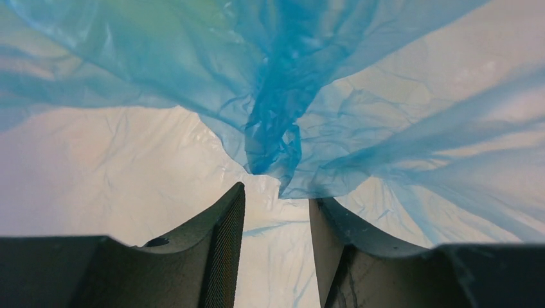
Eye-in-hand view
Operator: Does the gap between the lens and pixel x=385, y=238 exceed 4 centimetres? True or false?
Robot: true
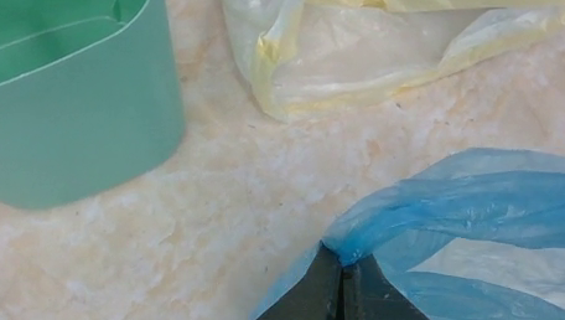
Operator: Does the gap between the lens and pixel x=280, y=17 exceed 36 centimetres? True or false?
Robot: true
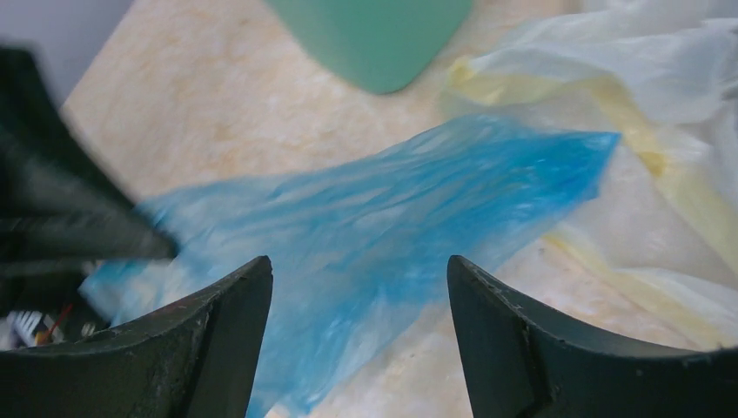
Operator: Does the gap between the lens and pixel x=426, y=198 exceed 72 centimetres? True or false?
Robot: false
